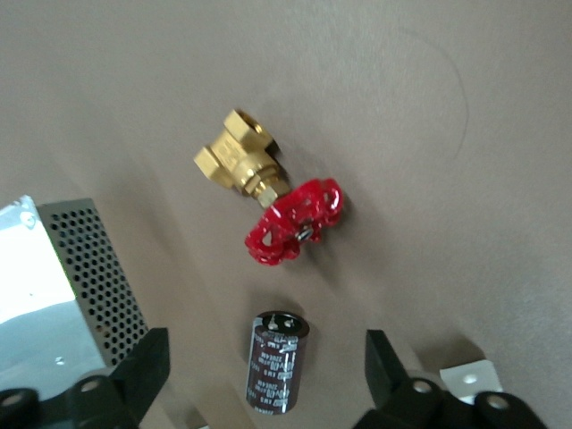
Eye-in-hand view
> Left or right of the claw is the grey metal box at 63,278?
left
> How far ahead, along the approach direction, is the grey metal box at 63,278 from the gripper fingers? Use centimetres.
2.9
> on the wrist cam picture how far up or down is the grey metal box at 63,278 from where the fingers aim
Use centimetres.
2.6 up
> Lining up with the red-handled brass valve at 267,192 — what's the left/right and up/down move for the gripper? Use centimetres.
0.0 right and 7.4 up
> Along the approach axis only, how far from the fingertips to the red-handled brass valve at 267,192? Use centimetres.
0.7
